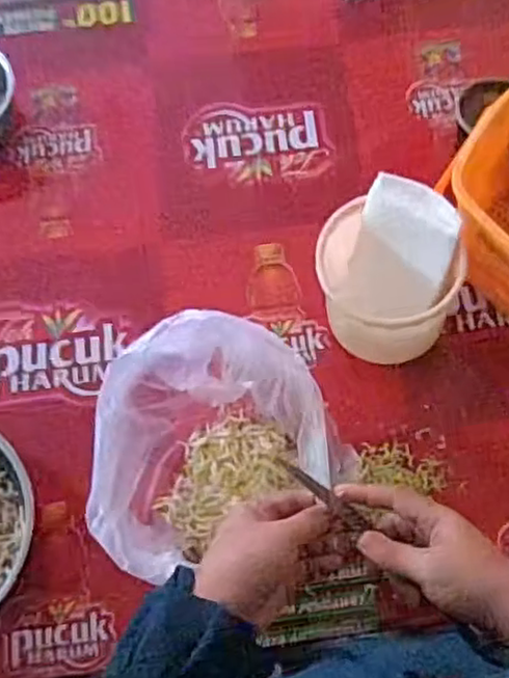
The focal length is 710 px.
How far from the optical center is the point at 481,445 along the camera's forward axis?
0.63 m

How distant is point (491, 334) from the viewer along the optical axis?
67.6 cm

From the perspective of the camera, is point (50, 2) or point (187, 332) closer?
point (187, 332)

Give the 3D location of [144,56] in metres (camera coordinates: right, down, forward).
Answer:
(-0.117, -0.315, 0.855)

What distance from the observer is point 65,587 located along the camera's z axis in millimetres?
636

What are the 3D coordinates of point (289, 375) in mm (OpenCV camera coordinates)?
(31, 32, 594)

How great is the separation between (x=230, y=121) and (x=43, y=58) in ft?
0.74

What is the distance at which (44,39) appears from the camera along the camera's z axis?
0.87 meters

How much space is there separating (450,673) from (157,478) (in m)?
0.34

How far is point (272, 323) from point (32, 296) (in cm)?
24.8

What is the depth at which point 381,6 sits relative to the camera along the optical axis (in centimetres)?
84.3

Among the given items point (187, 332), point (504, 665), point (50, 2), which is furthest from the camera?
point (50, 2)

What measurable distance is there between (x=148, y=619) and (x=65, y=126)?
22.94 inches

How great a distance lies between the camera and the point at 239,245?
74.8 cm

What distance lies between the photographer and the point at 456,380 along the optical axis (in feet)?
2.16

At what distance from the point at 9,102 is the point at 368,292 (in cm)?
45.1

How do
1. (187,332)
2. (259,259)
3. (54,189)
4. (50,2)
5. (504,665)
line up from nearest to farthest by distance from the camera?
(504,665)
(187,332)
(259,259)
(54,189)
(50,2)

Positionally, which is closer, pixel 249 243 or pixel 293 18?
pixel 249 243

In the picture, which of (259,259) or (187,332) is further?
(259,259)

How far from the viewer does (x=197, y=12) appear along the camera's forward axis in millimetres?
868

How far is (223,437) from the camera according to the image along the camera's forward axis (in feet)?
2.14

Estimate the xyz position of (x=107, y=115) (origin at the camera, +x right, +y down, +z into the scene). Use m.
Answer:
(-0.154, -0.239, 0.826)

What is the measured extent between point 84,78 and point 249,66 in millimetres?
183
